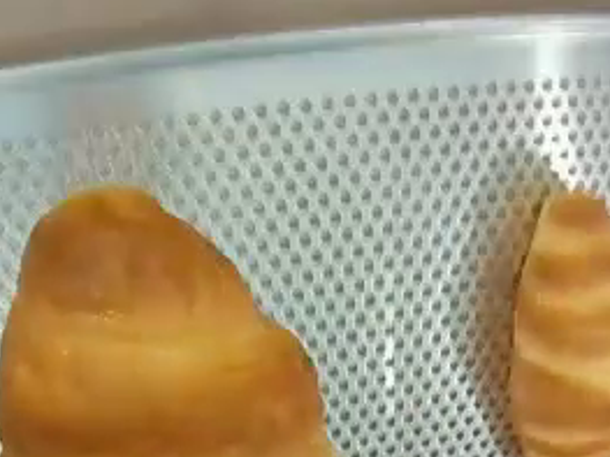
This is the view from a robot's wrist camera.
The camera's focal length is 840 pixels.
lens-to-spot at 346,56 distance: 29.6 centimetres
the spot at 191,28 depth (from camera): 28.1 centimetres
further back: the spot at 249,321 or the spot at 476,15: The spot at 476,15
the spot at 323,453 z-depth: 11.2 centimetres
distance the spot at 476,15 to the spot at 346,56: 5.3 centimetres
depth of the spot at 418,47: 30.2 centimetres
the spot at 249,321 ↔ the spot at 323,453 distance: 2.1 centimetres
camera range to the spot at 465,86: 31.2 centimetres
